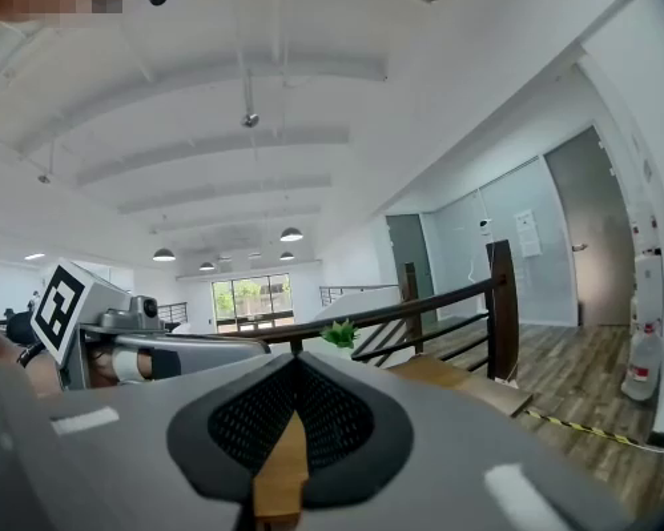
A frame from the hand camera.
the surface at [379, 317] vs the railing located at [450, 309] farther:
the railing located at [450, 309]
the surface at [168, 196] depth from viewpoint:
3.75 m
